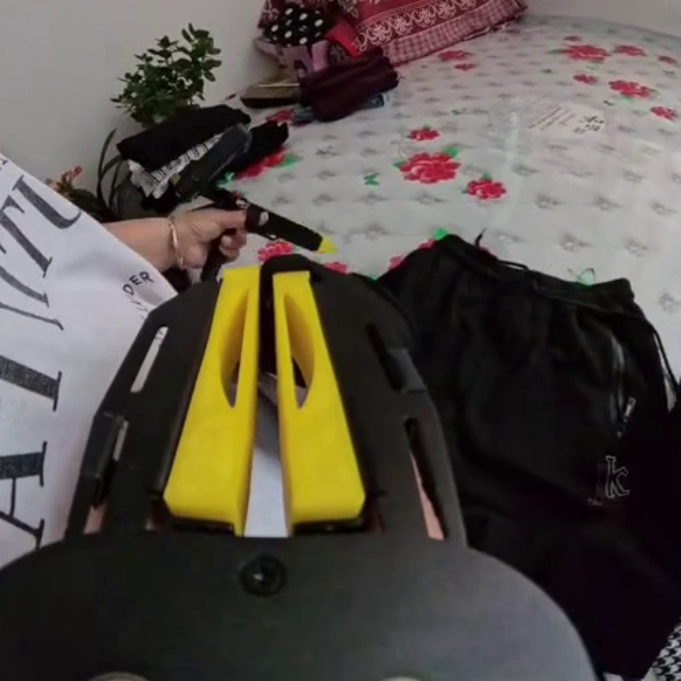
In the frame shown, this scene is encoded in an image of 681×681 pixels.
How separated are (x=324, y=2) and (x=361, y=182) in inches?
46.10

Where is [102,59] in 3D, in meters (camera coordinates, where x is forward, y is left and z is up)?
(1.250, 1.061, 1.309)

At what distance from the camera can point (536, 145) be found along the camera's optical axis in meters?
0.853

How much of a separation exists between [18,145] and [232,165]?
124.6 centimetres

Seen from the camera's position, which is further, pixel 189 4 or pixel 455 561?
pixel 189 4

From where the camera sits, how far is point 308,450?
0.234ft

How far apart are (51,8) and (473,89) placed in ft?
6.129

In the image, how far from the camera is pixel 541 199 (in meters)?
0.728

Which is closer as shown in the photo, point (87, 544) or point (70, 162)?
point (87, 544)

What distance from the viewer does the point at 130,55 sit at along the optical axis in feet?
4.304

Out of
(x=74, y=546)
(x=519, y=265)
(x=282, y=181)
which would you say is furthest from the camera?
(x=282, y=181)

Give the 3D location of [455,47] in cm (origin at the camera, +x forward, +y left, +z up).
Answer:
(148.5, -62.7, 132.0)

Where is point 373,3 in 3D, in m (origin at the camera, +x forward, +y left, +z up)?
(1.270, -0.231, 1.399)

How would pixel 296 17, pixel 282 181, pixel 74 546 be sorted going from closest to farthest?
1. pixel 74 546
2. pixel 282 181
3. pixel 296 17

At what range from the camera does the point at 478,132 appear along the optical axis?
951 millimetres

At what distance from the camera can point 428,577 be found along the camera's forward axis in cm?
5.2

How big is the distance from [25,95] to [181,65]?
0.872 metres

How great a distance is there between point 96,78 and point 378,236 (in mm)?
1643

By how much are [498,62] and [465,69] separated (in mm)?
152

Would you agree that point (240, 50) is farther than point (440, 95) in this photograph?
Yes

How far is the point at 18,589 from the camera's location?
38 millimetres

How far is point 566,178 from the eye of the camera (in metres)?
0.749

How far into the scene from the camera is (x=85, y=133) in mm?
1405
